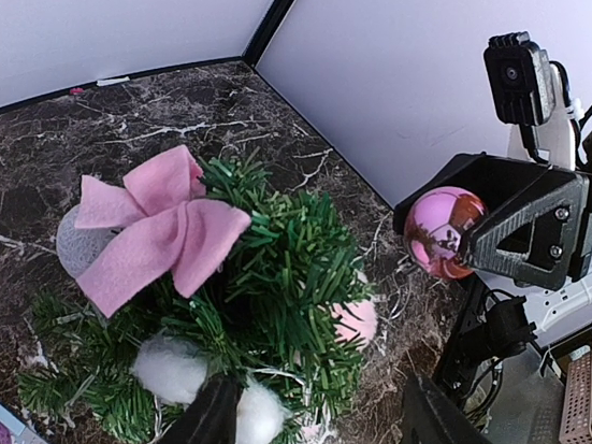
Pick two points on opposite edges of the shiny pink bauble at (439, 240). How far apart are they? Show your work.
Real size ≈ 4.5 cm
Endpoints: (431, 274), (453, 187)
Size in the image = √((453 - 431)² + (274 - 187)²) = 90 px
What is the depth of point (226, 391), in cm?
8.2
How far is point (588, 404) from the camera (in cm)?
56.5
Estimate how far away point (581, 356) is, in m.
0.715
